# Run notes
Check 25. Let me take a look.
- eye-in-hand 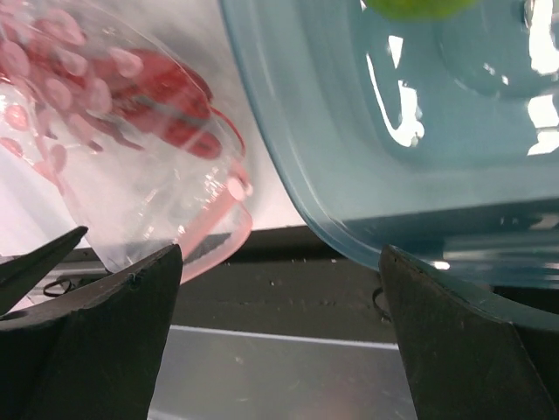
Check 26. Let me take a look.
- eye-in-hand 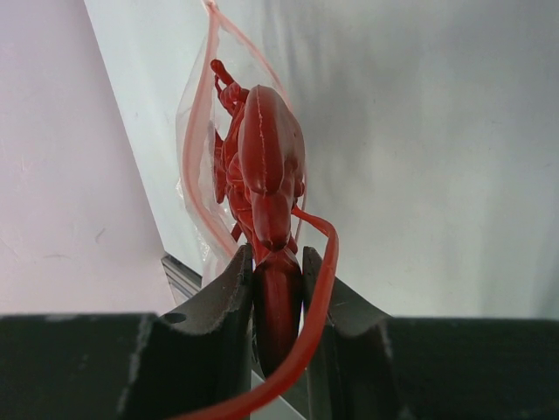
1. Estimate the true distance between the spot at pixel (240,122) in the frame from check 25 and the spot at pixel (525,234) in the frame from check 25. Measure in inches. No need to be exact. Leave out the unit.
10
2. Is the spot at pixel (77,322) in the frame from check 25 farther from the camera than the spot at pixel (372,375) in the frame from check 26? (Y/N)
Y
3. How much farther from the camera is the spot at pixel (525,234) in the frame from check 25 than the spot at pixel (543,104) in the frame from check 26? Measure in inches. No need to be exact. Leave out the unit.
3
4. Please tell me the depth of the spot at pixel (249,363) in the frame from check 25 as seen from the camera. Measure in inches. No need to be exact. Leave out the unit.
21
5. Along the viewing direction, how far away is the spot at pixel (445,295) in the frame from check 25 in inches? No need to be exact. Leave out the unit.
4
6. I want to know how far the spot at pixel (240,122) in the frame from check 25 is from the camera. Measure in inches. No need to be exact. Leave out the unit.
12
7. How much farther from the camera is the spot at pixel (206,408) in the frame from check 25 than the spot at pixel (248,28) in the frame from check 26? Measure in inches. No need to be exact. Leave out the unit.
15
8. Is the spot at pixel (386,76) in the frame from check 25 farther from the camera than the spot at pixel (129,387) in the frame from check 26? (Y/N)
Y
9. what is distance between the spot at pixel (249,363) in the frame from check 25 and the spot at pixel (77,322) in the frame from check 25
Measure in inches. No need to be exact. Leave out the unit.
19
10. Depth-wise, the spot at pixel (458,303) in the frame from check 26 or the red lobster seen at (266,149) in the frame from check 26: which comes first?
red lobster seen at (266,149) in the frame from check 26
